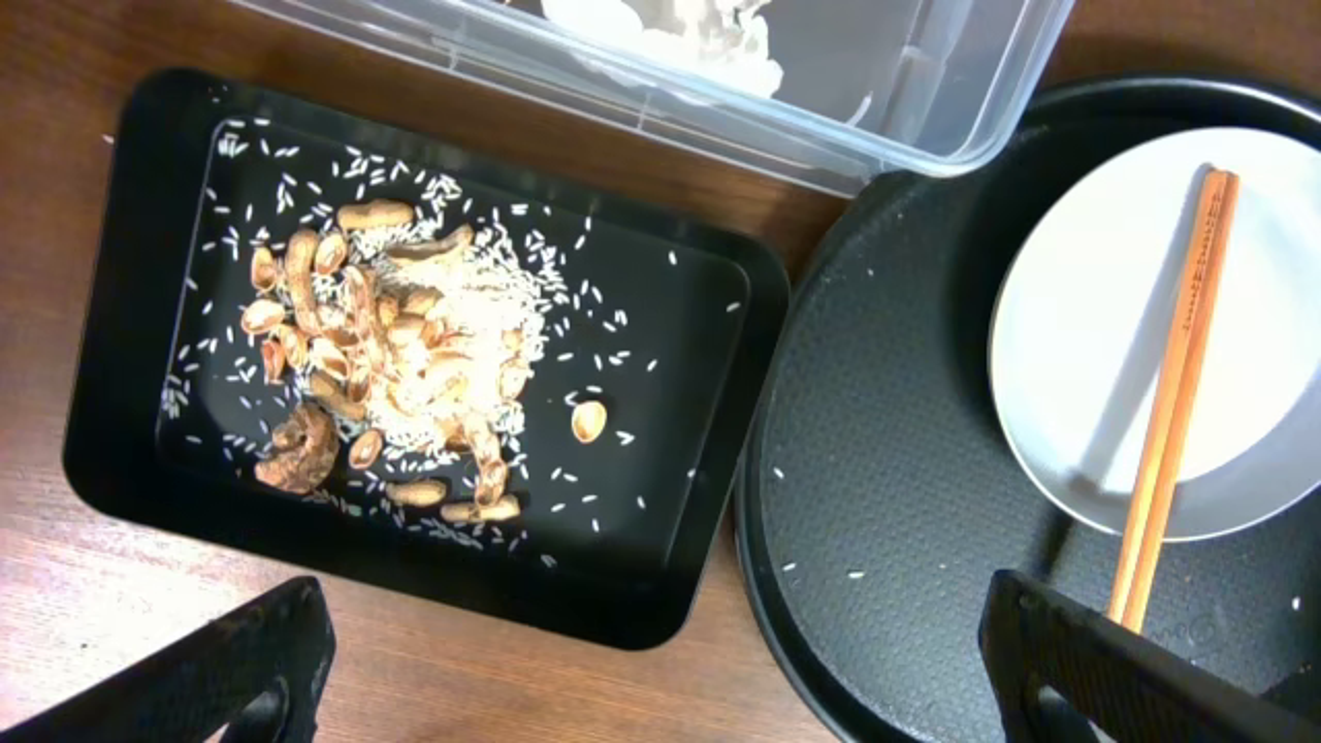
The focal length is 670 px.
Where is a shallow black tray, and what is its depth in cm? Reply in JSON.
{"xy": [562, 576], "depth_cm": 32.9}
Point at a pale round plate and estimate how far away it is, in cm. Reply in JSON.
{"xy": [1080, 329], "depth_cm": 31.6}
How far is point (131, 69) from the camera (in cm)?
29.2
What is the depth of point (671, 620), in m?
0.303
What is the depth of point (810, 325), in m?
0.313
